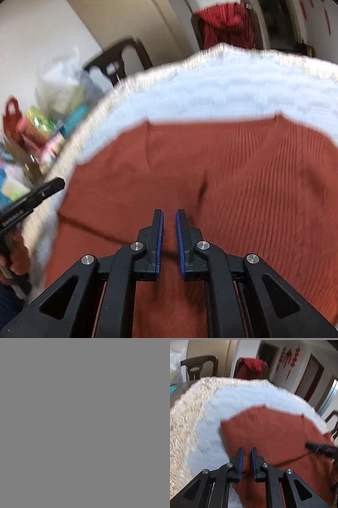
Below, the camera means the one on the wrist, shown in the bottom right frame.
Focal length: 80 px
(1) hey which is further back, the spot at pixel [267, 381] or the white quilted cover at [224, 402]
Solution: The spot at pixel [267, 381]
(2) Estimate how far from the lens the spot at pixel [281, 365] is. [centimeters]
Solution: Approx. 225.9 cm
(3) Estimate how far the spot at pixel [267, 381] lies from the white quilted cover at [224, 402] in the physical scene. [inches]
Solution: Approx. 14.1 in
